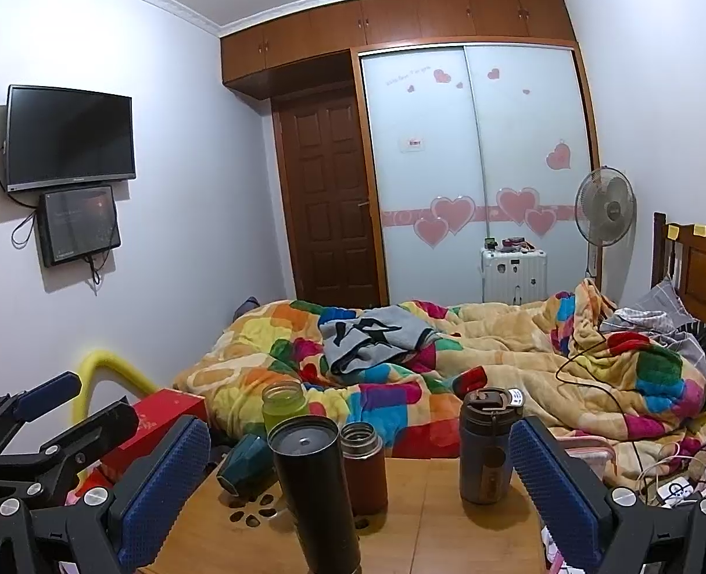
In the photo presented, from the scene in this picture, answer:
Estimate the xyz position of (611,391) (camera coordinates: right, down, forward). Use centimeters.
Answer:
(62.7, 23.7, 67.6)

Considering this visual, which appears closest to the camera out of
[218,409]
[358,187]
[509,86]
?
[218,409]

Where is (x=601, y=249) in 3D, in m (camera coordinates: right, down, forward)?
(1.638, -0.285, 1.958)

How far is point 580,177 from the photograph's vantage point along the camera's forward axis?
1940 mm

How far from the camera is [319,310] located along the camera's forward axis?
140.1cm

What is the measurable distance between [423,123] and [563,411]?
1.99 meters

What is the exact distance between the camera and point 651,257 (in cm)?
135.3

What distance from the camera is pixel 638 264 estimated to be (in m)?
1.51

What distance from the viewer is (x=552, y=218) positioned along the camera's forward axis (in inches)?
80.94

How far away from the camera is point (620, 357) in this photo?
0.68m

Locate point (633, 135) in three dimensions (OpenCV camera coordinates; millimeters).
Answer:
(1482, -854, 1354)

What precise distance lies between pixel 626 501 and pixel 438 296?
238.1 centimetres

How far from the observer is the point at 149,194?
1644 millimetres

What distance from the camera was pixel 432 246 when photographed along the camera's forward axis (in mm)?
2326

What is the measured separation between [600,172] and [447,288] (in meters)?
1.26

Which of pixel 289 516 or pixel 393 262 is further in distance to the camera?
pixel 393 262

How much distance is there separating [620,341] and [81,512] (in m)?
0.98

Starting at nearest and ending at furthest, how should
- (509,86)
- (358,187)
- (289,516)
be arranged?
(289,516) < (509,86) < (358,187)

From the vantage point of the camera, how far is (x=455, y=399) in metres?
0.75

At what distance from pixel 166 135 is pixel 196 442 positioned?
2.16m

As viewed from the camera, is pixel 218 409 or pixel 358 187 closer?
pixel 218 409

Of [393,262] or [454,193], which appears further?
[393,262]

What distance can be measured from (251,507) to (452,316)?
107.9 centimetres
